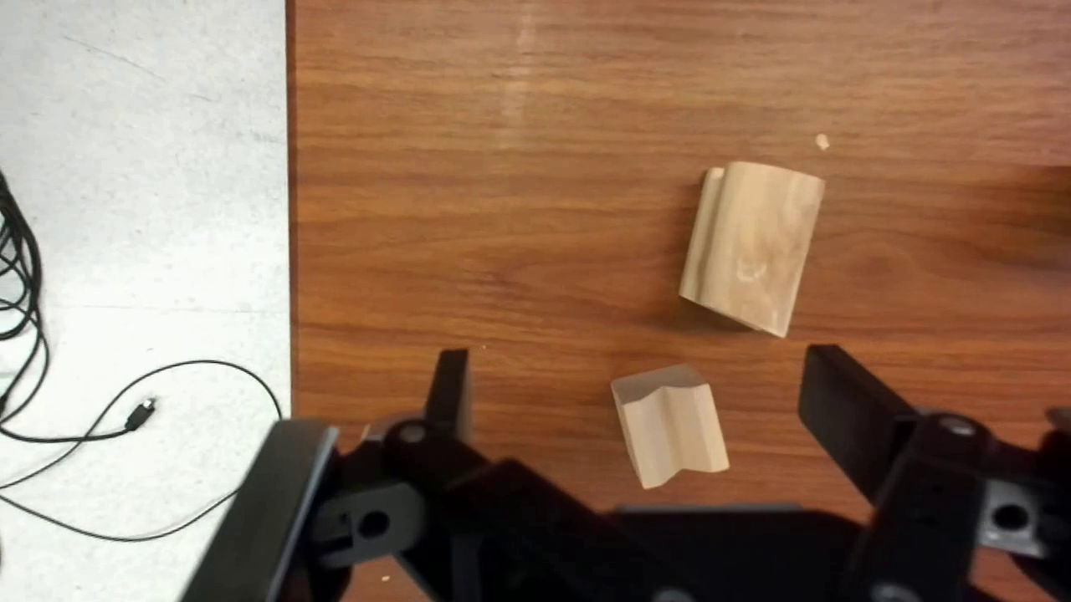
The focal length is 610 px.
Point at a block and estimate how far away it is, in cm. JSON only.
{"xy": [760, 199], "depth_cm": 18.7}
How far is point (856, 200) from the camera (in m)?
0.218
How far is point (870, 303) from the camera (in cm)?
22.4
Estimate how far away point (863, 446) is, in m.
0.128
